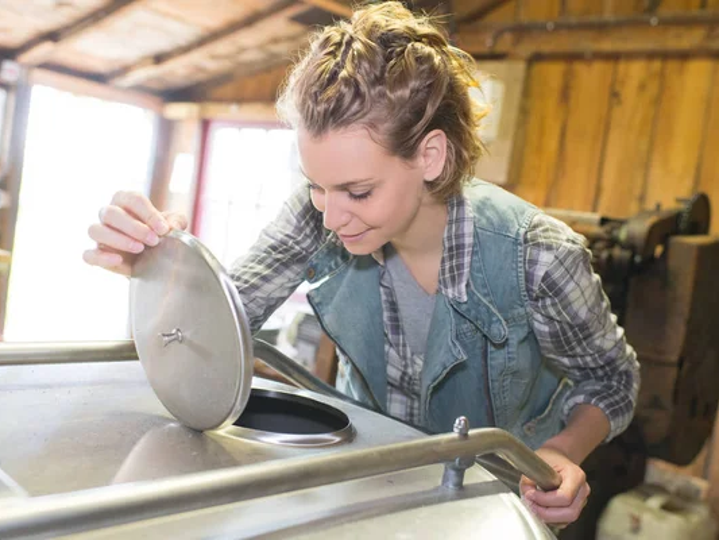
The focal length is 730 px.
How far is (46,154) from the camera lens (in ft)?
18.1

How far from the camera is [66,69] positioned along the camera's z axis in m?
4.69

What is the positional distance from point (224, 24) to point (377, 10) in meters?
3.17

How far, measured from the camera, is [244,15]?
3918 mm

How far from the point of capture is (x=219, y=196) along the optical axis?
5325 mm

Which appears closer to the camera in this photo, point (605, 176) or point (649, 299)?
point (649, 299)

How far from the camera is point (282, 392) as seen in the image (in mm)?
981

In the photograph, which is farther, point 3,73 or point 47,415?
point 3,73

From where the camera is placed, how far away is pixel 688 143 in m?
3.18

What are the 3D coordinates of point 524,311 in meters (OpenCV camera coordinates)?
(0.26, 0.07, 1.18)

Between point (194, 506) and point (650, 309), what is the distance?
5.85ft

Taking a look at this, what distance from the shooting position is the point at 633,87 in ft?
11.0

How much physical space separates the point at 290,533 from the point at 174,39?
13.4 ft

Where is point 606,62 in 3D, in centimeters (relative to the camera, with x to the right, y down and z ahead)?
(116, -97, 344)

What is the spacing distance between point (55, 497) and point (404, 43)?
31.8 inches

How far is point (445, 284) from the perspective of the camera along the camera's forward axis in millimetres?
1185

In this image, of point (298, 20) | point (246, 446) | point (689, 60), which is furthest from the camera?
point (298, 20)

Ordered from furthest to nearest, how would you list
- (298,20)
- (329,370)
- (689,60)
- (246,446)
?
(298,20)
(689,60)
(329,370)
(246,446)

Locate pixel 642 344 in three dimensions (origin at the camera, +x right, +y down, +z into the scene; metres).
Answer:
(0.80, 0.21, 2.06)

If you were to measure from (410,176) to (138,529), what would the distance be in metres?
0.68

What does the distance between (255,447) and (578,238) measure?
653 millimetres

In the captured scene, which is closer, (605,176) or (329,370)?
(329,370)

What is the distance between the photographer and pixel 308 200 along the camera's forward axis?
131 cm
